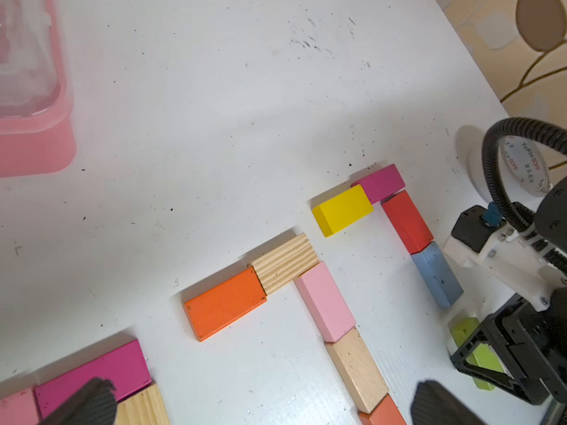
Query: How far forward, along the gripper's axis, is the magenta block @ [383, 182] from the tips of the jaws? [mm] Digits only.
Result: 257
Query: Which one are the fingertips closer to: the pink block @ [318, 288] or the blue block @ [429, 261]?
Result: pink block
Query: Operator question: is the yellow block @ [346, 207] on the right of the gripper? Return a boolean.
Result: True
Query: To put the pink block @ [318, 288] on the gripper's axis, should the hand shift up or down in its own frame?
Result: down
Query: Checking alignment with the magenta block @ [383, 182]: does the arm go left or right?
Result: right
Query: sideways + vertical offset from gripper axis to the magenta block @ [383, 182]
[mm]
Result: right: 128 and down: 31
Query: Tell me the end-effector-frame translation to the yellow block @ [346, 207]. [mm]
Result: right: 80, down: 41 and forward: 218
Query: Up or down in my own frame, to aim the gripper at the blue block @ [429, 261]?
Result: down
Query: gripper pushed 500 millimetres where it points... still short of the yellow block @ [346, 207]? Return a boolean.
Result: False
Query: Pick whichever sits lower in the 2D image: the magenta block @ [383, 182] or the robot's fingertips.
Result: The robot's fingertips
